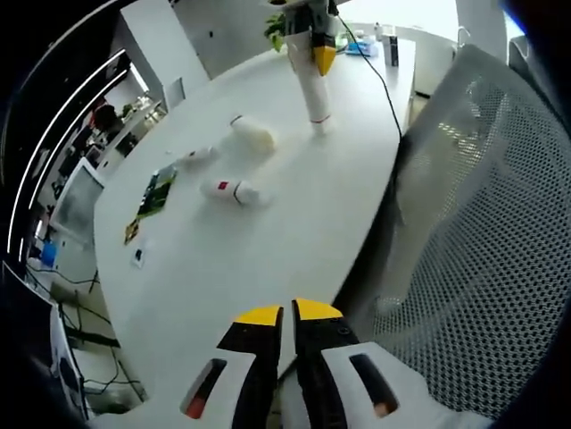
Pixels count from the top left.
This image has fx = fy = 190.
Operator: Could you estimate how far the white tube at [314, 88] is from the camera?
Robot: 237 mm
Operator: Could you estimate how far the worktop at [222, 277] is from the camera?
Robot: 227 mm
Operator: Could you estimate how far the point at [237, 86] is from the camera?
Robot: 636 mm
Operator: Could you estimate how far the point at [346, 95] is from the camera?
Robot: 379 mm
